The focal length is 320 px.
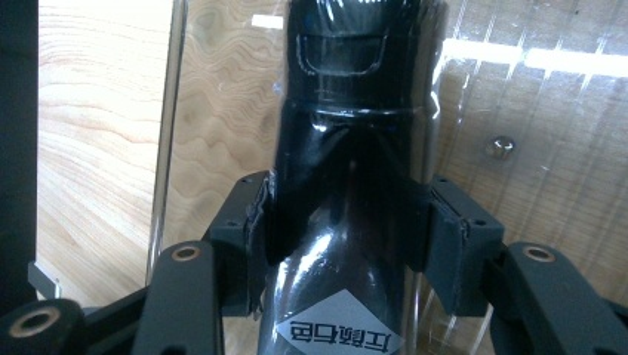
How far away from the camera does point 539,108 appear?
10.5 cm

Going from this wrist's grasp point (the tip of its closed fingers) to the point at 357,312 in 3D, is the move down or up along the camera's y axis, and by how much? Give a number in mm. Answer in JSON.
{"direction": "down", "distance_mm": 23}

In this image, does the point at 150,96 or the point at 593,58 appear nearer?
the point at 593,58

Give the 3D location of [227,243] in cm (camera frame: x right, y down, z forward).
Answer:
(-1.8, 1.4, 6.9)

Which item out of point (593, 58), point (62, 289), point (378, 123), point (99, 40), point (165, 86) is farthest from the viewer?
point (62, 289)

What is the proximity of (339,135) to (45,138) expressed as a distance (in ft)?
0.963

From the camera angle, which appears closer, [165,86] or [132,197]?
[165,86]

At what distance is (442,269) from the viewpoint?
7.8cm

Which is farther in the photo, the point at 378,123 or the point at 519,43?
the point at 519,43

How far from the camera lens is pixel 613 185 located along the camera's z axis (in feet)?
0.326

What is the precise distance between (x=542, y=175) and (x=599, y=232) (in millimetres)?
24

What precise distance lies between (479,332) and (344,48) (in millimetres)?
117

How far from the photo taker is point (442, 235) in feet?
0.255

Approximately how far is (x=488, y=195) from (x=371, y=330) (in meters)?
0.071

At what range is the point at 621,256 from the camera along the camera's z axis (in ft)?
0.327

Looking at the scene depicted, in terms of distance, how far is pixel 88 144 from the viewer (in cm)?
23.2

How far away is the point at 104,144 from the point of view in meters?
0.222

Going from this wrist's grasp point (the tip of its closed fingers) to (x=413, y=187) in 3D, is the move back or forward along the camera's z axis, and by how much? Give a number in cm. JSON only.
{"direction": "back", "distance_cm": 3.5}

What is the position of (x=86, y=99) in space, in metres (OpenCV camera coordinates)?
(-0.159, -0.055, 0.224)

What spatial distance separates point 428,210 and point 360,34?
46 millimetres

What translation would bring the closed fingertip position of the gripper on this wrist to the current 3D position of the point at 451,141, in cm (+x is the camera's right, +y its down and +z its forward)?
(4.2, -2.2, 0.7)

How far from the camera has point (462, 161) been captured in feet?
0.388

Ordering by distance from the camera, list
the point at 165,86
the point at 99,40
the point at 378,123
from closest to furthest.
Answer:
1. the point at 378,123
2. the point at 165,86
3. the point at 99,40

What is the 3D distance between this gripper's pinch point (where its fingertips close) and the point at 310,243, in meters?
0.038

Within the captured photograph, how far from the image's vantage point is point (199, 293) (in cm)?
5.5

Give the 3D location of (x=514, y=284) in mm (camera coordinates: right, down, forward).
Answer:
(39, 20, 61)

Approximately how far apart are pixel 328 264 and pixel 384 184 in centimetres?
2.3
